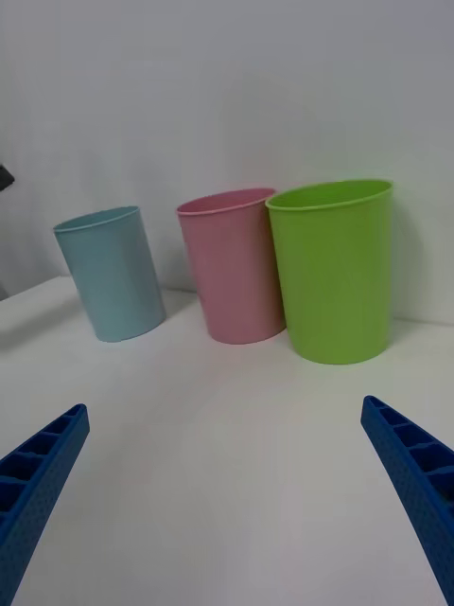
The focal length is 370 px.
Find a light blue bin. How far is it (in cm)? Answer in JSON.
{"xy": [113, 266], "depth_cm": 62.2}
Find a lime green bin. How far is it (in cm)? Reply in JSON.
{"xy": [335, 258], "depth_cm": 42.9}
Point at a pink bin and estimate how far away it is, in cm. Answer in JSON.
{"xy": [231, 251], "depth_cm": 51.9}
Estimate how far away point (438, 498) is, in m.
0.10
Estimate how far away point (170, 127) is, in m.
0.65
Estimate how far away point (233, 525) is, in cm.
34.0
